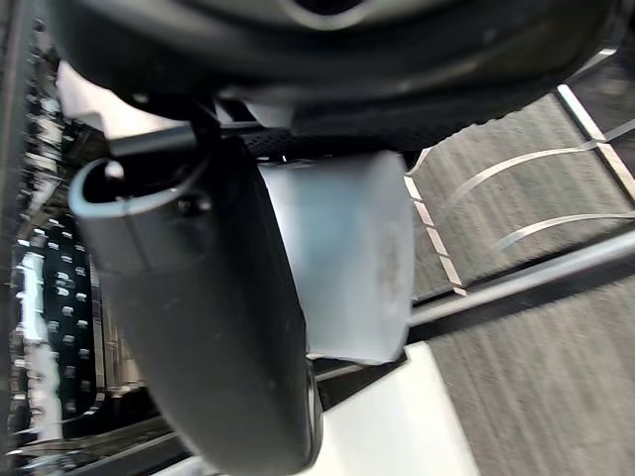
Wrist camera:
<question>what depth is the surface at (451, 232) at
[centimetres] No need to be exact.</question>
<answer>About 61 cm from the camera.</answer>
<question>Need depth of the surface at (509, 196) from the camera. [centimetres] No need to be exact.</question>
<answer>Looks like 57 cm.</answer>
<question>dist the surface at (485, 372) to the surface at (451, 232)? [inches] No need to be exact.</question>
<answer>My estimate is 10 in.</answer>
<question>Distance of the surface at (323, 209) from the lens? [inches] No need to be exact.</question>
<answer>Its depth is about 4 in.</answer>
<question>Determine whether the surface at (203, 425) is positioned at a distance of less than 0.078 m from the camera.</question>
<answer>yes</answer>
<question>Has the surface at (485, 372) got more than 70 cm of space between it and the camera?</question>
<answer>no</answer>
